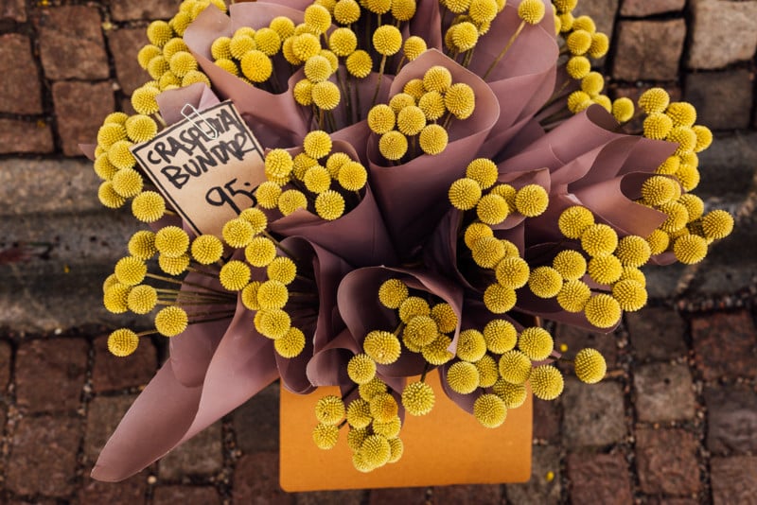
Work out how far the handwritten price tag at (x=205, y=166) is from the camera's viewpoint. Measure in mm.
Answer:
Looks like 613 mm.
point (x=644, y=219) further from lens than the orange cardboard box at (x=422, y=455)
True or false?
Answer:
False.
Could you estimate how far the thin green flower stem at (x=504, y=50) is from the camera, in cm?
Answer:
Estimated at 63.4 cm.
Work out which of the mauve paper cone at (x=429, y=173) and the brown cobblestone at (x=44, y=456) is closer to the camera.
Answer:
That's the mauve paper cone.
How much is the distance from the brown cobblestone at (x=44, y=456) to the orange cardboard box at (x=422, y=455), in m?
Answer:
I'd say 0.632 m.
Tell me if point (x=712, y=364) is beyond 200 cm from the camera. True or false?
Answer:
False.
